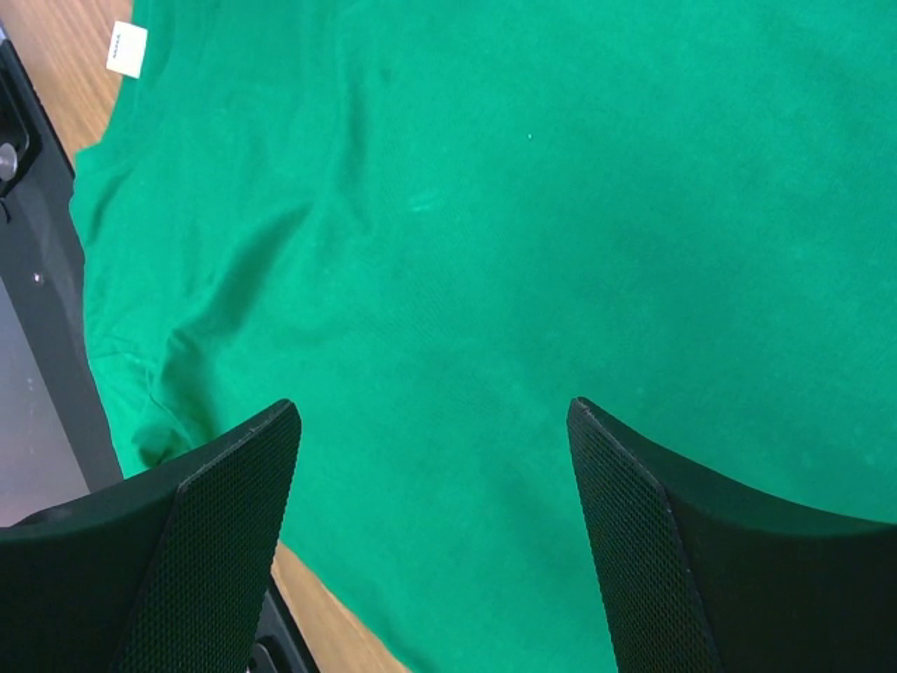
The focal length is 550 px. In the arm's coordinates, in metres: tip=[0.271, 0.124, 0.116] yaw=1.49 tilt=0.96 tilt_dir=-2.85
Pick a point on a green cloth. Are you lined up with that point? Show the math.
Green cloth: pixel (430, 220)
Spot straight below the gripper: (549, 382)
Gap right in the picture ≈ -0.057 m
Gap up in the picture ≈ 0.077 m
Picture right, in the arm's axes = (cos(yaw), sin(yaw)) = (cos(1.49), sin(1.49)) = (0.081, 0.997)
Picture up, in the arm's axes = (-sin(yaw), cos(yaw)) = (-0.997, 0.081)
Move = gap right · picture right + gap up · picture up = -0.057 · (0.081, 0.997) + 0.077 · (-0.997, 0.081) = (-0.081, -0.051) m
Target = tip + move = (0.271, 0.124) + (-0.081, -0.051) = (0.190, 0.073) m
Length of the move = √((-0.081)² + (-0.051)²) = 0.096 m
Lined up (within 0.02 m)? 0.096 ≥ 0.02, so no
